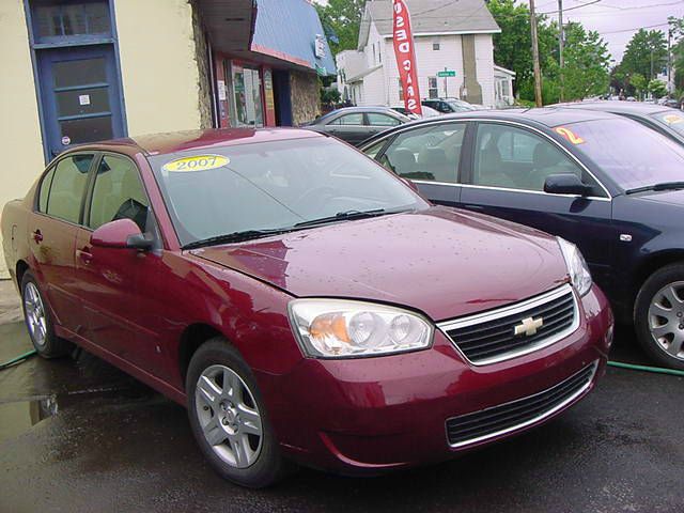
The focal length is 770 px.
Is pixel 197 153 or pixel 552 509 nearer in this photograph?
pixel 552 509

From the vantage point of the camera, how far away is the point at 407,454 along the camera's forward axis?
3029 mm

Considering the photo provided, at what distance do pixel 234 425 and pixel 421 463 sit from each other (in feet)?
3.01

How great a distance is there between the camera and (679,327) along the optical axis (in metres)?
4.60

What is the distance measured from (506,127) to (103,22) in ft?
17.6

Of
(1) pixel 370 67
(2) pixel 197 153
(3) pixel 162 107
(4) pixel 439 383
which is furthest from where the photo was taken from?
(1) pixel 370 67

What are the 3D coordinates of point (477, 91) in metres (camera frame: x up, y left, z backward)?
(10.88, -8.91, -50.75)

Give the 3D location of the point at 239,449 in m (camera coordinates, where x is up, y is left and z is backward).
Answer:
(-0.87, 0.46, -3.47)

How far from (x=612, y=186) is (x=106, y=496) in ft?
11.7

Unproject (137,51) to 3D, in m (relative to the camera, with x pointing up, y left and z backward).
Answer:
(2.34, 2.34, -8.80)

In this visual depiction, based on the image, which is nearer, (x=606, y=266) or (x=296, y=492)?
(x=296, y=492)

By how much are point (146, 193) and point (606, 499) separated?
2.71 m

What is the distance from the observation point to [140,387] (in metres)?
5.09

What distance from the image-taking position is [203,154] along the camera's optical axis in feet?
14.6

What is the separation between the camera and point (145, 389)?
5031mm

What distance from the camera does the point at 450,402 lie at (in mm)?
3002

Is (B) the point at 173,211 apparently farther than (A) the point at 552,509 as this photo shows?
Yes

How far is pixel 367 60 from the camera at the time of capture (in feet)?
197

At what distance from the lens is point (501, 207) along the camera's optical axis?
5578 millimetres

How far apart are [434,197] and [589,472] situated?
118 inches

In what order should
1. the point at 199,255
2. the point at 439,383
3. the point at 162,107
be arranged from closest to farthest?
the point at 439,383, the point at 199,255, the point at 162,107

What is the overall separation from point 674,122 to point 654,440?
200 inches

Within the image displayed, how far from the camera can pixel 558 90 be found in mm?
37688
